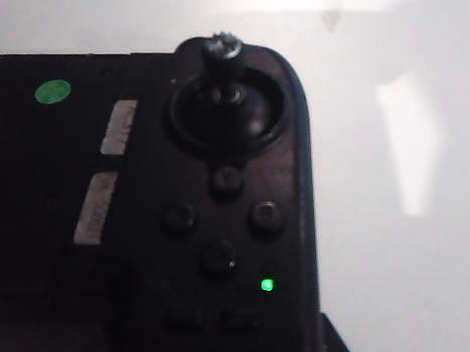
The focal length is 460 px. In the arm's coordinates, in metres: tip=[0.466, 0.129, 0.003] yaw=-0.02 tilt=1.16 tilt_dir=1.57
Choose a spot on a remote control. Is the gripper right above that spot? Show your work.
Remote control: pixel (127, 192)
Spot straight below the gripper: (220, 319)
Error right in the image ≈ -0.019 m
Error up in the image ≈ 0.021 m
Image right, in the arm's axes = (cos(yaw), sin(yaw)) = (cos(-0.02), sin(-0.02)) = (1.000, -0.020)
Image up, in the arm's axes = (-sin(yaw), cos(yaw)) = (0.020, 1.000)
Move = error right · image right + error up · image up = -0.019 · (1.000, -0.020) + 0.021 · (0.020, 1.000) = (-0.019, 0.021) m
Target = tip + move = (0.466, 0.129) + (-0.019, 0.021) = (0.447, 0.150) m
Distance to move = √((-0.019)² + 0.021²) = 0.028 m
Lined up (within 0.02 m)? 0.028 ≥ 0.02, so no
